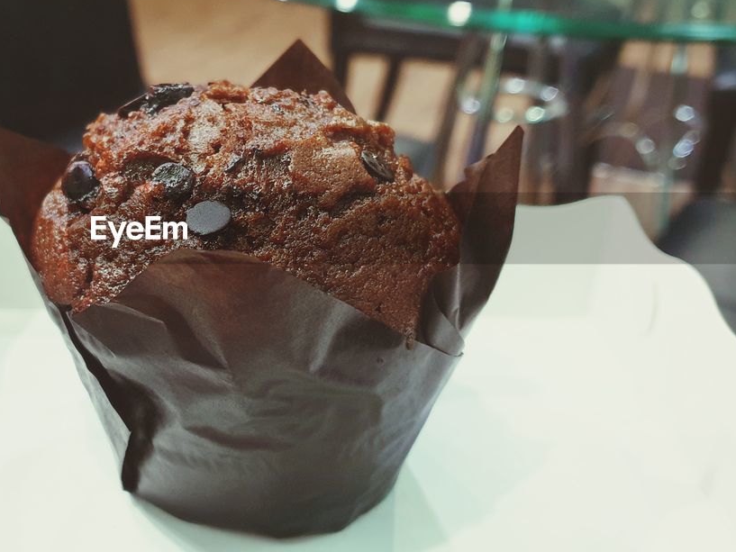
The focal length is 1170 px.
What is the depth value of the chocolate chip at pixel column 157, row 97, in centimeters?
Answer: 23.8
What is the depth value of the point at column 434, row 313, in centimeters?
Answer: 21.5
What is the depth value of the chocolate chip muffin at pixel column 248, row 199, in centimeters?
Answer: 21.7
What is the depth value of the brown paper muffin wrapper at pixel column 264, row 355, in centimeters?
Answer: 20.1
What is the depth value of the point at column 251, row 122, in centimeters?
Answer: 22.6
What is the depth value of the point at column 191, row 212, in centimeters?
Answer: 21.4
